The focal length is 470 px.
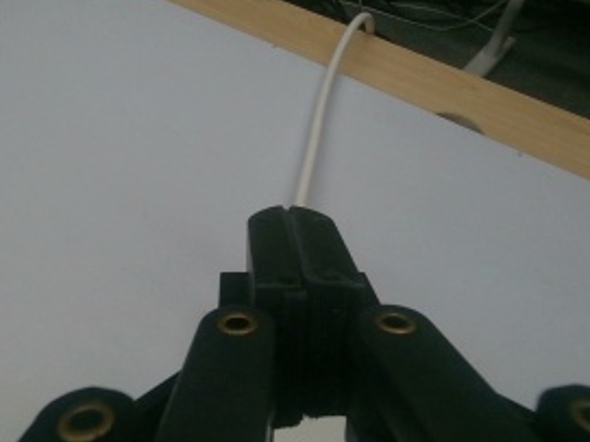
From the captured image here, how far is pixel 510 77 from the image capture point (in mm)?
1649

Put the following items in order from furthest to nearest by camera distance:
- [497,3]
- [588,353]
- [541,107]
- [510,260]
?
[497,3] → [541,107] → [510,260] → [588,353]

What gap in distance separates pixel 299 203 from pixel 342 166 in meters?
0.057

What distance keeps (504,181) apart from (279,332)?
0.917 feet

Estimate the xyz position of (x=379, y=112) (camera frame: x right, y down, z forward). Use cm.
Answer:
(5.9, -7.7, 34.5)

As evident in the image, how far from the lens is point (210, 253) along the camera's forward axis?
0.256 m

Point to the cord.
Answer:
(318, 118)

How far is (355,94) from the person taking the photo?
35.2 centimetres

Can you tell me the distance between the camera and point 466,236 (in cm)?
28.8

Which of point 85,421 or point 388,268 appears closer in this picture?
point 85,421

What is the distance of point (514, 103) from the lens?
39.3cm

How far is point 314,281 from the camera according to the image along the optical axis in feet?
0.253

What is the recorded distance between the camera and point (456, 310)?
0.256m

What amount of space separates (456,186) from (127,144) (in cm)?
21.1

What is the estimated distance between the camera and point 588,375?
0.245m

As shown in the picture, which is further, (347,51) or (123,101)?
(347,51)

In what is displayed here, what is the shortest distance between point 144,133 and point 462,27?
5.822 ft

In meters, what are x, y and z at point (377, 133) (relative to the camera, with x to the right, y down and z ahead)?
(0.055, -0.059, 0.331)
